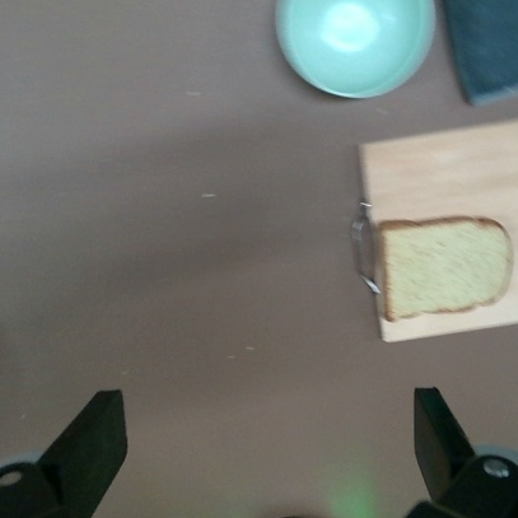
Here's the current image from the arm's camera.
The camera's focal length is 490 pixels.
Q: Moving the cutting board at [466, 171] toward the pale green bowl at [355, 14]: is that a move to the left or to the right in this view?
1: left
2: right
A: 1
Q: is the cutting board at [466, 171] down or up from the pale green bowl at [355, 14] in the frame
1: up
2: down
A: 2
